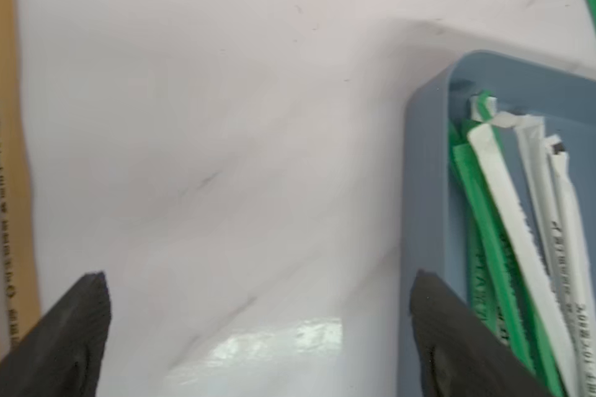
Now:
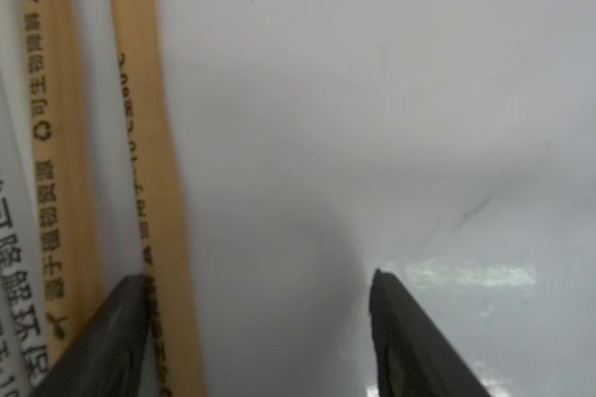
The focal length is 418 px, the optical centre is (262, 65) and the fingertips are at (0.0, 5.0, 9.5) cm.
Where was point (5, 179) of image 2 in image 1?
out of view
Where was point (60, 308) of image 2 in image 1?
out of view
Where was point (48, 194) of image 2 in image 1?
out of view
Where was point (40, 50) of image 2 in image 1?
out of view
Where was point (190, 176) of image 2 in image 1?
[35, 161]
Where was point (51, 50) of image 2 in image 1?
out of view
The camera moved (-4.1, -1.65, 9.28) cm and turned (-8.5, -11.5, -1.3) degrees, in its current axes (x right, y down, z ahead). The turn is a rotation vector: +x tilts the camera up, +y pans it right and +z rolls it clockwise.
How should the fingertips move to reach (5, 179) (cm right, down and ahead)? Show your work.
In image 1: out of view, so can't triangulate
Depth by eye ~ 9.5 cm
Right of the camera ~ -5.8 cm
Down from the camera ~ 2.4 cm
Offset = (right, down, depth) - fingertips = (-5.8, 2.4, 9.5) - (0.0, 5.0, 9.5) = (-5.8, -2.6, 0.0) cm
If I closed now, would that point be between the fingertips? no
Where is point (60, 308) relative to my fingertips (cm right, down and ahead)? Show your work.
In image 1: out of view, so can't triangulate
Depth by eye ~ 8.8 cm
Right of the camera ~ -4.2 cm
Down from the camera ~ 4.8 cm
Offset = (right, down, depth) - fingertips = (-4.2, 4.8, 8.8) - (0.0, 5.0, 9.5) = (-4.2, -0.2, -0.7) cm
If I closed now, would that point be between the fingertips? maybe
